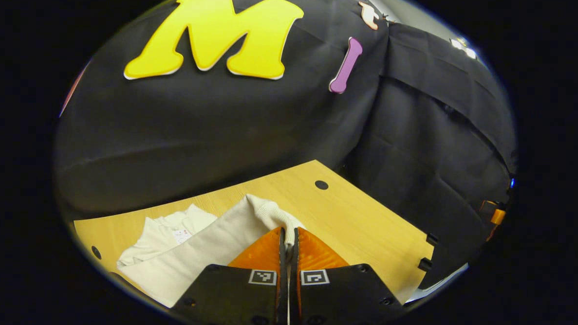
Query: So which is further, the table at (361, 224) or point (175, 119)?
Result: The table at (361, 224)
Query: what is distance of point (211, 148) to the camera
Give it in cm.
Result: Around 35.5 centimetres
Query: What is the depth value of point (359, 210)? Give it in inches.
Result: Around 18.9 inches
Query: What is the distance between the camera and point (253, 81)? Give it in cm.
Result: Around 32.6 centimetres
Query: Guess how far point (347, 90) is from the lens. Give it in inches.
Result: Around 24.5 inches
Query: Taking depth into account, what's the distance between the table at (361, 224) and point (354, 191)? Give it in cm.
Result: Around 18.9 centimetres
